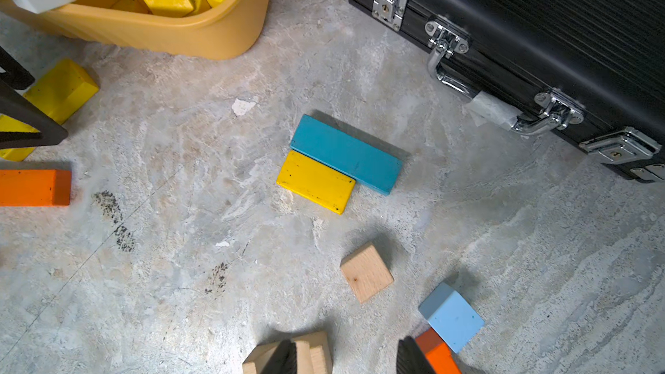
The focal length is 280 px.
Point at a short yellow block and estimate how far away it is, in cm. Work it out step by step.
Position in the image: (307, 178)
Opposite edges: (283, 165), (349, 198)
Apparent span = √((349 − 283)² + (198 − 165)²) = 74 px
Real span ≈ 5.9 cm
Distance from the camera = focal length × real span / apparent span = 280 × 5.9 / 74 = 22.3 cm
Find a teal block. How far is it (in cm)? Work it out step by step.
Position in the image: (321, 141)
Opposite edges: (296, 129), (396, 179)
Apparent span = √((396 − 296)² + (179 − 129)²) = 112 px
Real span ≈ 9.0 cm
Distance from the camera = focal length × real span / apparent span = 280 × 9.0 / 112 = 22.5 cm
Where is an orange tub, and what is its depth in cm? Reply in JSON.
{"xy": [216, 34], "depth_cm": 20.6}
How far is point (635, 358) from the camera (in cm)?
22.8
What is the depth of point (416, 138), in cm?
24.2
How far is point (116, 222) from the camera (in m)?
0.231
